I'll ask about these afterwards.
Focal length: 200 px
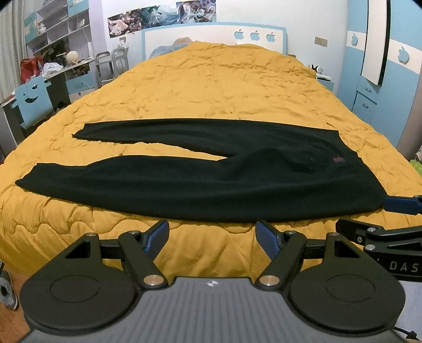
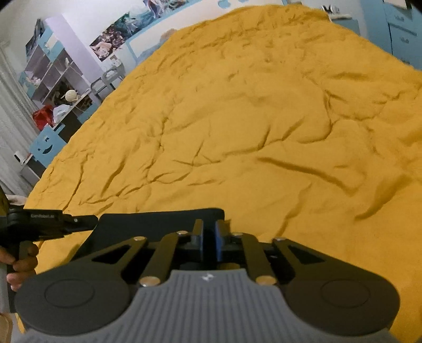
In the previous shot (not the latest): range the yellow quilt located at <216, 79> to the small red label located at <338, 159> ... 89.7 cm
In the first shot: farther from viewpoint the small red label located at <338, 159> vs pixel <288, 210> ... The small red label located at <338, 159>
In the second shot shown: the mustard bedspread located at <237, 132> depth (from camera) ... 29.0 cm
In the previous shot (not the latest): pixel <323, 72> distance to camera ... 185.3 cm
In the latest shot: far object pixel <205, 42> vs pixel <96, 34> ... Pixel <96, 34>
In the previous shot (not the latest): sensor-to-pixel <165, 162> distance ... 39.4 cm
